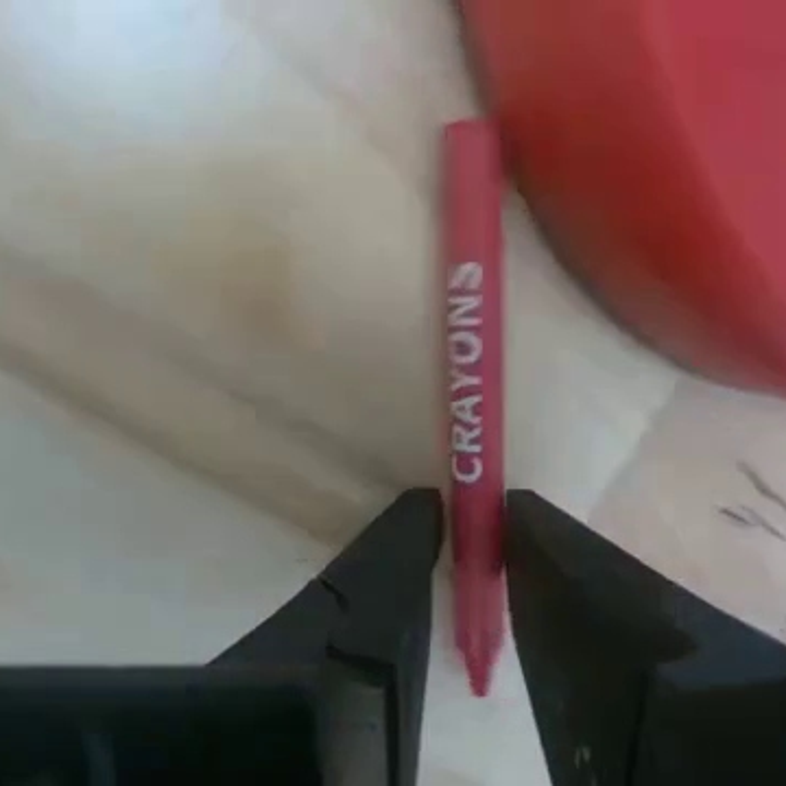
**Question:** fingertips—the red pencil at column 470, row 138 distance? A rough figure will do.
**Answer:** Around 6 cm.

